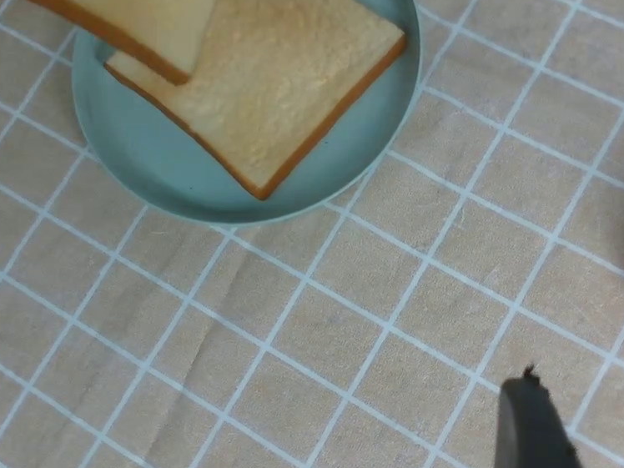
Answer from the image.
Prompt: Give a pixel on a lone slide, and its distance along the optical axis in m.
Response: The camera can't see the lone slide from here.

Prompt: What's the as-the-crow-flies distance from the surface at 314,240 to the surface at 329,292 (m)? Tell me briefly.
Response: Somewhere around 0.029 meters.

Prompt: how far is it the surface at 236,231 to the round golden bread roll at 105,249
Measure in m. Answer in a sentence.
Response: I can't see the round golden bread roll here.

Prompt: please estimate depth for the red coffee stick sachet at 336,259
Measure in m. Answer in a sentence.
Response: I can't see the red coffee stick sachet here.

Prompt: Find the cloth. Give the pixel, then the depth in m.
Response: 620,388, 0.353 meters

